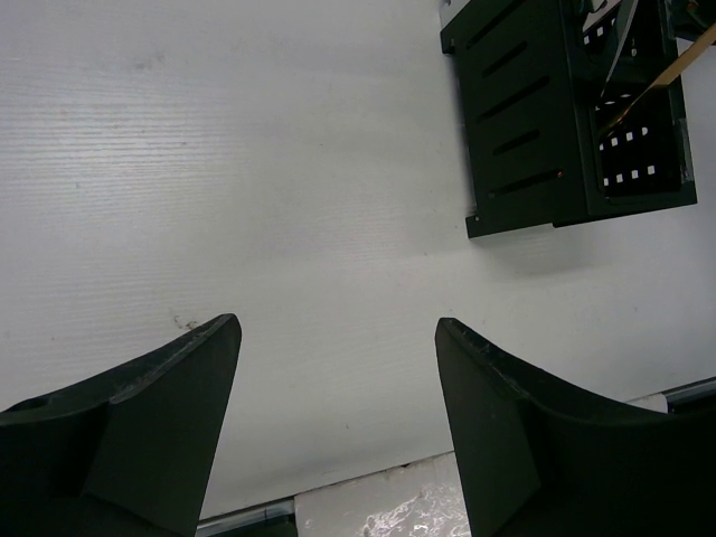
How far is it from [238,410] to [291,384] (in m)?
0.042

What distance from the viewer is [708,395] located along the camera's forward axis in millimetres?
486

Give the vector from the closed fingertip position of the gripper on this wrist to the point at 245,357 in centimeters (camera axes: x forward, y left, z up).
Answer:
(17.0, 7.3, -4.3)

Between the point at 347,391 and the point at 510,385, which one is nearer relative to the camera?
the point at 510,385

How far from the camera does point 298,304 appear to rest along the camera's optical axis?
1.096 ft

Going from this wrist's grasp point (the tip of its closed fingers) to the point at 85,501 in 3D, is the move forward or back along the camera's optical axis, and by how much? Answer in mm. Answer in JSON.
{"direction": "back", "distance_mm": 82}

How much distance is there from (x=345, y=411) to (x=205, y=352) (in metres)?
0.244

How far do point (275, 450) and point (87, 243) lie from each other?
19.6cm

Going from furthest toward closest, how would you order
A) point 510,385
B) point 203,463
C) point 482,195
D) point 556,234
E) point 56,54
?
point 556,234, point 482,195, point 56,54, point 203,463, point 510,385

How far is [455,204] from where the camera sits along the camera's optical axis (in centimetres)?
38.4

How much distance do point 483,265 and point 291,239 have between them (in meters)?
0.175

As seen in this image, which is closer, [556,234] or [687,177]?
[687,177]

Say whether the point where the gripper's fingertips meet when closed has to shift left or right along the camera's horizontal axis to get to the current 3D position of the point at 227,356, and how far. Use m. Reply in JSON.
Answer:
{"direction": "left", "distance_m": 0.034}

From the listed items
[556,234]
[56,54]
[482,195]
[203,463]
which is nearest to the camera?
[203,463]

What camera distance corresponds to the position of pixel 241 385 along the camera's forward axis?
12.52 inches

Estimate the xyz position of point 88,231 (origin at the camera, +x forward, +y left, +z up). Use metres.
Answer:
(0.288, 0.175, 0.030)

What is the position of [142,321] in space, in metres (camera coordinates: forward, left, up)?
(0.297, 0.143, -0.032)

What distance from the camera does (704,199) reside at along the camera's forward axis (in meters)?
0.495

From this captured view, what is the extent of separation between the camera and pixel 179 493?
10.1cm

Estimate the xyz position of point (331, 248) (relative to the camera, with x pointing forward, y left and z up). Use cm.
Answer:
(34.4, 1.6, 2.1)

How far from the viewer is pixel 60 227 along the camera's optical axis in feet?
0.927

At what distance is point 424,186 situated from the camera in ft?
1.226

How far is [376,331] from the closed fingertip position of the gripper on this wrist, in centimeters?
20.9

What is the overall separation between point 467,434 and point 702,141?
57.0cm

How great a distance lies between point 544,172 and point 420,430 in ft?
0.734

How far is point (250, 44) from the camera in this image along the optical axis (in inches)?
12.89

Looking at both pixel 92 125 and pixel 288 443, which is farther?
pixel 288 443
